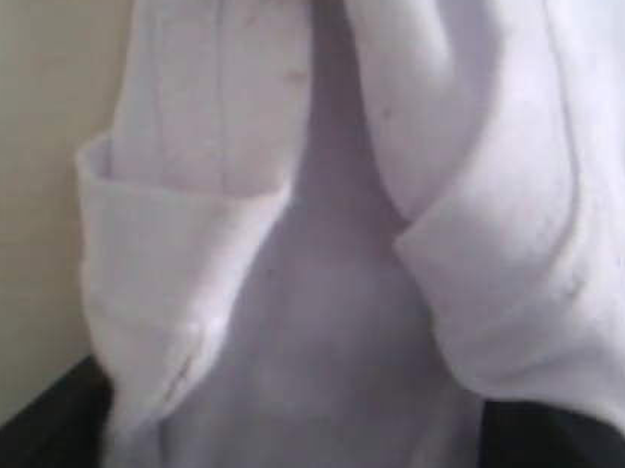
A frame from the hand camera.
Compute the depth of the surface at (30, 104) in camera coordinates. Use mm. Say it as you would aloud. one hundred fifteen millimetres
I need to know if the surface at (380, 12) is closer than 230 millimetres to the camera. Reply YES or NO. YES
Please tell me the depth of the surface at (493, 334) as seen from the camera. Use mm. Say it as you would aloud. one hundred seven millimetres
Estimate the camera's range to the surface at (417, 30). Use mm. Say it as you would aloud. one hundred eight millimetres
